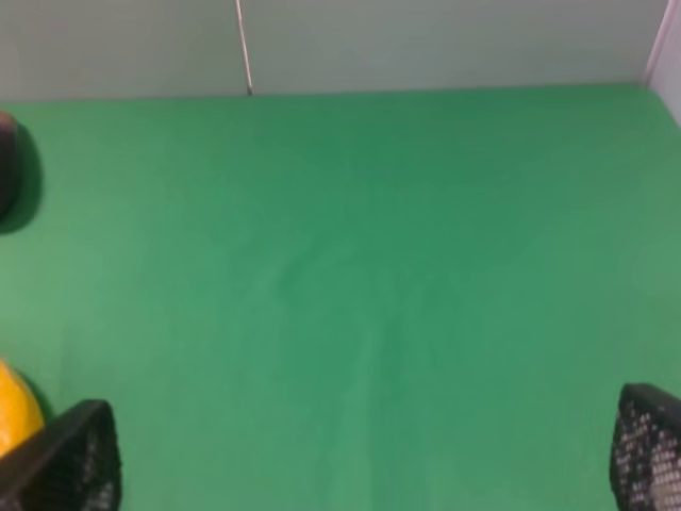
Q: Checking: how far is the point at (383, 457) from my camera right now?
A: 15.3 in
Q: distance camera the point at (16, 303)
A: 18.5 in
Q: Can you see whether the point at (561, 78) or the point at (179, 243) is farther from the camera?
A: the point at (561, 78)
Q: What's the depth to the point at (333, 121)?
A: 24.7 in
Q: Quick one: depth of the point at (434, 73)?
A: 25.8 in
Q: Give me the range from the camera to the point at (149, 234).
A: 20.5 in
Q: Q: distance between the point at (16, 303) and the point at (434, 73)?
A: 17.1 in
